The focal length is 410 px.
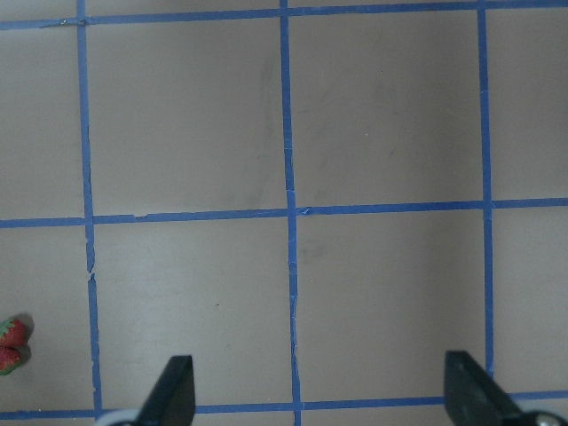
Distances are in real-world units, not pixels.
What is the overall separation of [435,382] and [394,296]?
0.12m

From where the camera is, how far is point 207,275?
0.49 meters

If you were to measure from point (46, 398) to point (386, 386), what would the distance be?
0.41 meters

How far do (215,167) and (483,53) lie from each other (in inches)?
13.66

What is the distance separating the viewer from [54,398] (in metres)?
0.50

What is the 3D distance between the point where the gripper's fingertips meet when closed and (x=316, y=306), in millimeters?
340

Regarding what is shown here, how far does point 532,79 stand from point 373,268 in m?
0.29

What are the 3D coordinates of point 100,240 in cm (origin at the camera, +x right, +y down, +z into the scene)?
(-22.1, 3.1, 49.3)

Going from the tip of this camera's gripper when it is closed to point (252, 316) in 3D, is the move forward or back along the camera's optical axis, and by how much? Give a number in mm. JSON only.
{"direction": "forward", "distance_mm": 335}

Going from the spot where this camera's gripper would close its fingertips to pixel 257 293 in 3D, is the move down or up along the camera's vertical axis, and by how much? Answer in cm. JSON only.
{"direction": "down", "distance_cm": 3.7}

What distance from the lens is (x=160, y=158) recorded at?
1.614ft

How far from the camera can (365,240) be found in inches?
19.46

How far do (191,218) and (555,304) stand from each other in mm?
451

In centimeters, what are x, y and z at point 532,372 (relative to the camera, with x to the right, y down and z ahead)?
(29.9, 19.1, 49.7)

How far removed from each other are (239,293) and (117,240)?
159mm

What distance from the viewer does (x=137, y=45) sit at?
48.9cm

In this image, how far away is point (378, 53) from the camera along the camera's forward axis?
490 mm

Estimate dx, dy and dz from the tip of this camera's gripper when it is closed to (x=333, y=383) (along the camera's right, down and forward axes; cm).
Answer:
(4.6, 14.7, 33.6)

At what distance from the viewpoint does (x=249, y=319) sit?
49.5 cm

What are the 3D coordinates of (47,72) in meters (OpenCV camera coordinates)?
(-0.284, -0.170, 0.490)

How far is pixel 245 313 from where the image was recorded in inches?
19.50

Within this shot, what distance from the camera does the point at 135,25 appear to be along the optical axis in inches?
19.24
